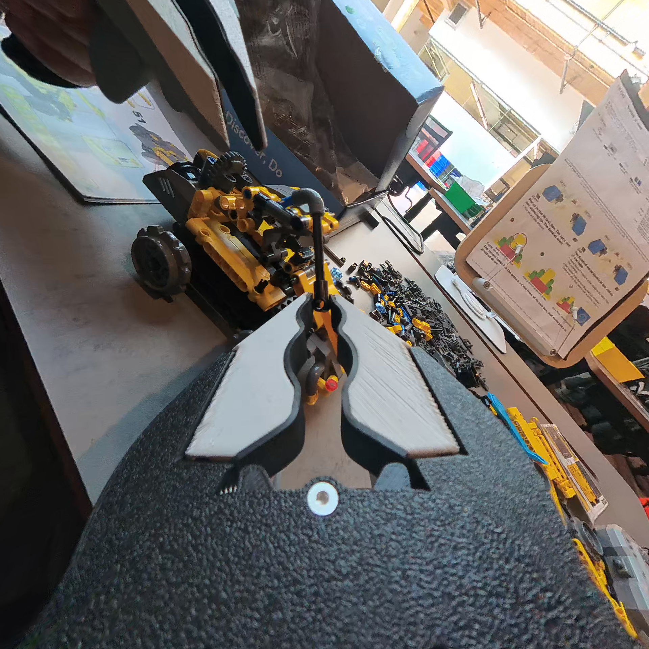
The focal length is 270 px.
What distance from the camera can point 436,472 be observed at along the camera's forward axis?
60mm

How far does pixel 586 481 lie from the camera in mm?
439

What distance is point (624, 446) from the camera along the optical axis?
1914 millimetres

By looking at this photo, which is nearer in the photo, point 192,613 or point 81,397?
point 192,613

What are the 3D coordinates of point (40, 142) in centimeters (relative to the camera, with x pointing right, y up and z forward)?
(-18.5, 11.9, 17.7)

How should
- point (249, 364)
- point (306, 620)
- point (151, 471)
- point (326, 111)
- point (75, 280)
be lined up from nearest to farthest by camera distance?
1. point (306, 620)
2. point (151, 471)
3. point (249, 364)
4. point (75, 280)
5. point (326, 111)

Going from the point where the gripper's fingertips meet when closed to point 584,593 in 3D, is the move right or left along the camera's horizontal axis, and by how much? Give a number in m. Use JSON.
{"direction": "right", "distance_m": 0.042}

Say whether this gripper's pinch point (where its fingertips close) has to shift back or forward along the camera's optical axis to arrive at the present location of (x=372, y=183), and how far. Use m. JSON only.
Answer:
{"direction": "forward", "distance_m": 0.245}

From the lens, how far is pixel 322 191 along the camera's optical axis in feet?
1.025

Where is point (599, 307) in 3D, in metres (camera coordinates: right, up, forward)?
(0.515, 0.033, 0.510)

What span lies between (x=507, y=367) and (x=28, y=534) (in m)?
0.650

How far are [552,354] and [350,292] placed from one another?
17.76 inches

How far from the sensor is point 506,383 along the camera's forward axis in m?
0.482

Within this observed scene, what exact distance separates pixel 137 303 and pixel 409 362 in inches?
6.10

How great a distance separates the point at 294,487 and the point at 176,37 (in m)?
0.215

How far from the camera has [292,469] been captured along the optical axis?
158mm

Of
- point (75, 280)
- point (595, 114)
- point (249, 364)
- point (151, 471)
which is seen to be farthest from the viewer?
point (595, 114)

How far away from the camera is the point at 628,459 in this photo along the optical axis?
348.3 cm

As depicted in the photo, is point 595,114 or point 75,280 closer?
point 75,280

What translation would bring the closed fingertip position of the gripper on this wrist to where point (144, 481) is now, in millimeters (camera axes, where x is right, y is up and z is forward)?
(-38, -47, -95)

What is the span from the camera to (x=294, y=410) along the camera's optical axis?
7.3 cm

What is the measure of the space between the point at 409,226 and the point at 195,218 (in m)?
0.665

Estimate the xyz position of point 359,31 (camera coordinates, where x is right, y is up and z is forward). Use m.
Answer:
(0.032, 0.262, 0.243)

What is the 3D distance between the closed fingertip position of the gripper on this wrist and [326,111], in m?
0.364

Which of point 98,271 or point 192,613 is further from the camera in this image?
point 98,271

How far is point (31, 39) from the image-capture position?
0.149 m

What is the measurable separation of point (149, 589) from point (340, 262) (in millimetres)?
331
